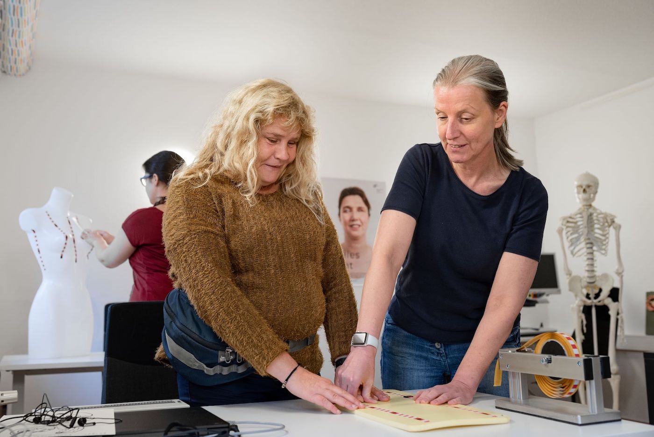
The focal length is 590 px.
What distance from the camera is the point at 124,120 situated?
471cm

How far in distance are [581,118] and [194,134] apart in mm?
3769

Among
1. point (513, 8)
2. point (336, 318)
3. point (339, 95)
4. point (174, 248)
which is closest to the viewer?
point (174, 248)

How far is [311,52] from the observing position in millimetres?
4457

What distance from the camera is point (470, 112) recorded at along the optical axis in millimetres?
1409

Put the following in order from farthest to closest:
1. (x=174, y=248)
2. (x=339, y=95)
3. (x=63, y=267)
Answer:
1. (x=339, y=95)
2. (x=63, y=267)
3. (x=174, y=248)

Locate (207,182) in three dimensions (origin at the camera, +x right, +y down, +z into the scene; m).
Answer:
(-0.27, -0.08, 1.34)

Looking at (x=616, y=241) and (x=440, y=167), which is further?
(x=616, y=241)

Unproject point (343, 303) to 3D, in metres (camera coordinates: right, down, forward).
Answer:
(0.04, 0.22, 1.53)

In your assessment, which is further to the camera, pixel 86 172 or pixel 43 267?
pixel 86 172

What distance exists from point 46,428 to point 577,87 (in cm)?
540

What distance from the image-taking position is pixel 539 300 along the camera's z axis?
528 centimetres

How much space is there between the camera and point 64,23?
3.87m

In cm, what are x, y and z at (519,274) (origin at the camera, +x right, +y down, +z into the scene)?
(47, 13, 142)

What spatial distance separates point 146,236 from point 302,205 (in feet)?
5.38

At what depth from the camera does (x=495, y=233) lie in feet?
4.82

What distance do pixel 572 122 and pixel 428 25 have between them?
267cm

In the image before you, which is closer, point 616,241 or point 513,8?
point 513,8

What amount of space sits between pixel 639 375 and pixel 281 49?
12.6 feet

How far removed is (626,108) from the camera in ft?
17.6

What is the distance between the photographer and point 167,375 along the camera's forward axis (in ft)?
6.42

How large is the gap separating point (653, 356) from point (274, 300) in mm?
3835

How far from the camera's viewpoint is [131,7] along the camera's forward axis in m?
3.66
